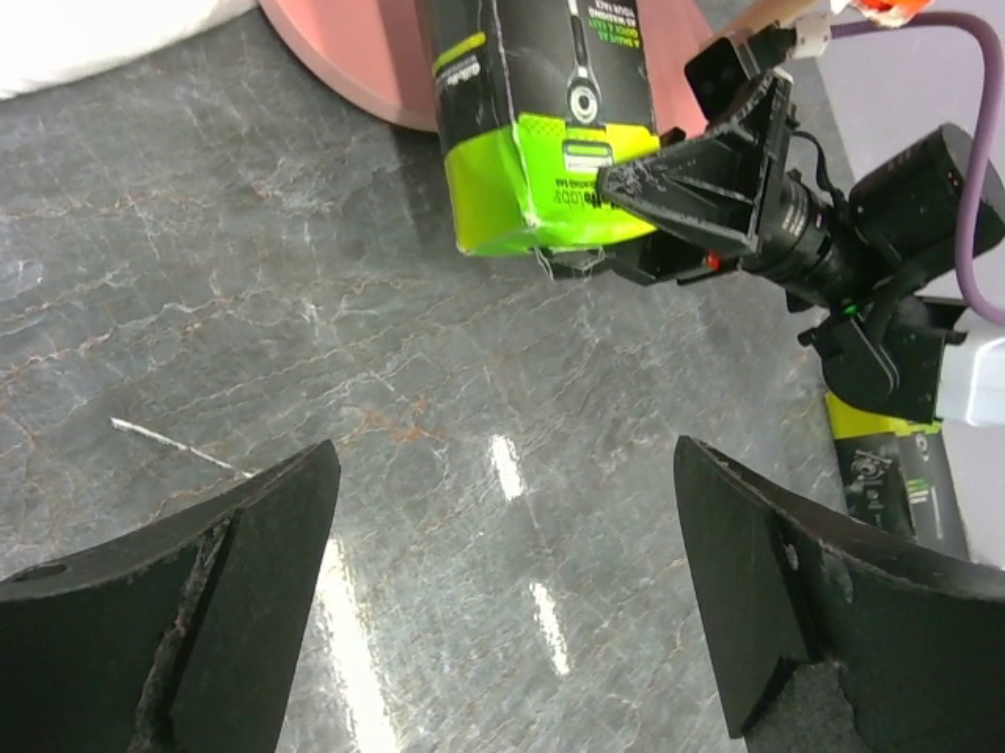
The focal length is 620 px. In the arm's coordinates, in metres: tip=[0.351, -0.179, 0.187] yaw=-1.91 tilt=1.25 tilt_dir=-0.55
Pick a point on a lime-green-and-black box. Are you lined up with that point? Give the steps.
Lime-green-and-black box: pixel (542, 82)
Going straight down, the gripper lands at: (308, 513)
Offset right in the image ~ 0.051 m
Offset up in the image ~ 0.179 m
Image right, in the arm's axes = (cos(yaw), sin(yaw)) = (cos(-1.91), sin(-1.91)) = (-0.333, -0.943)
Image up, in the arm's axes = (-sin(yaw), cos(yaw)) = (0.943, -0.333)
Move = offset right * image right + offset up * image up = 0.051 * (-0.333, -0.943) + 0.179 * (0.943, -0.333) = (0.152, -0.108) m
Target = tip + move = (0.351, -0.179) + (0.152, -0.108) = (0.503, -0.287) m
Length of the move = sqrt(0.152**2 + (-0.108)**2) = 0.186 m
Lined up (within 0.02 m)? 0.186 >= 0.02, so no
